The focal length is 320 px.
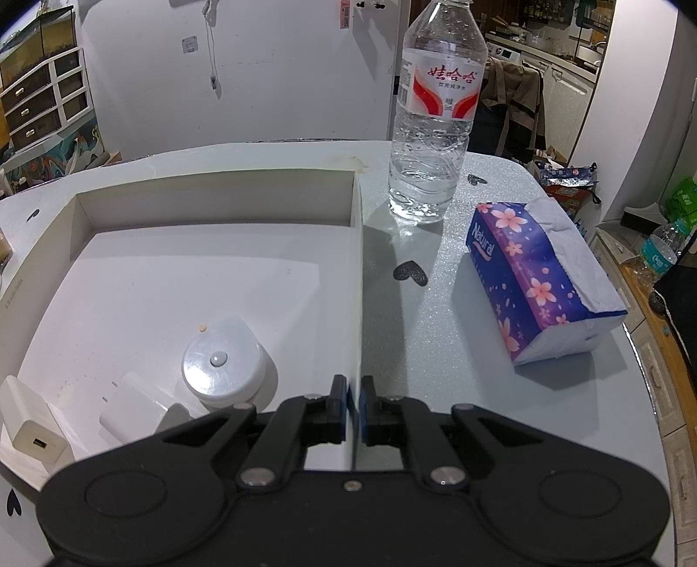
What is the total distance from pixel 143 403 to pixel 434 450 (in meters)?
0.157

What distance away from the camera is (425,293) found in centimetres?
23.8

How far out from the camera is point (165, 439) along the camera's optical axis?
0.198 ft

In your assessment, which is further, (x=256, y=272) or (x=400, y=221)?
(x=400, y=221)

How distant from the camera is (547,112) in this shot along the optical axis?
144.6cm

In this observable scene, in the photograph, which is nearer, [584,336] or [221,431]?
[221,431]

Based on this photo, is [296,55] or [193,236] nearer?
[193,236]

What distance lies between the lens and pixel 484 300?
0.776 feet

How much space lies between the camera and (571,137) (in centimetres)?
128.2

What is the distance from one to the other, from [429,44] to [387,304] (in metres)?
0.194

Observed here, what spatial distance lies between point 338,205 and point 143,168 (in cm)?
32.3

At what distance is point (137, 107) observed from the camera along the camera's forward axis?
32.17 inches

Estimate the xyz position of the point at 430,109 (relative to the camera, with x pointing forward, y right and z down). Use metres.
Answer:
(0.204, 0.055, -0.141)

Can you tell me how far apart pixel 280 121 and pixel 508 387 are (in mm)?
1062

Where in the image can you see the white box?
(358, 262)

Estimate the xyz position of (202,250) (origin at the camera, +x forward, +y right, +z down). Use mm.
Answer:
(256, -131, -44)

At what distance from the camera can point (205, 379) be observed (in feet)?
0.551

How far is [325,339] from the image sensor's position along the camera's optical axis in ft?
0.681
